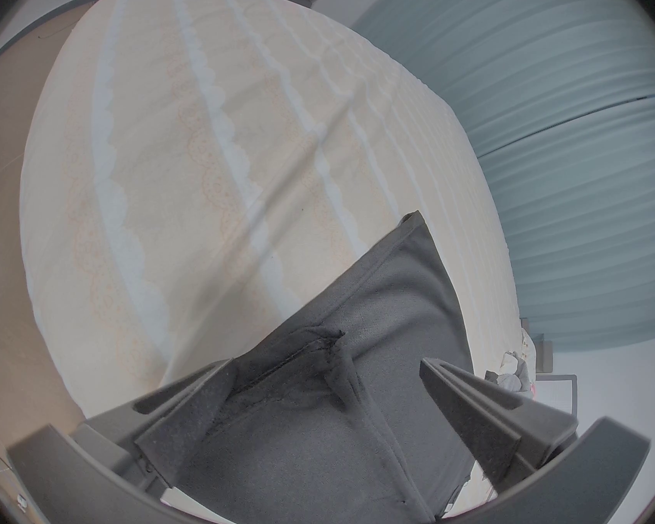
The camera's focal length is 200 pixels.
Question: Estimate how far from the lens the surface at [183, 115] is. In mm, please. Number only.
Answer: 95

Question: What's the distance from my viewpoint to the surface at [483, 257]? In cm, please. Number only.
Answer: 44

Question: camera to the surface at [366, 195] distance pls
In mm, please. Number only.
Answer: 187

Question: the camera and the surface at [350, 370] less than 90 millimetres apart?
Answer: no

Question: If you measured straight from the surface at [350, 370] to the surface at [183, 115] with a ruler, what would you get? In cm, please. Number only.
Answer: 20

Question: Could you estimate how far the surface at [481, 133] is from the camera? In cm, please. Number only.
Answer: 100

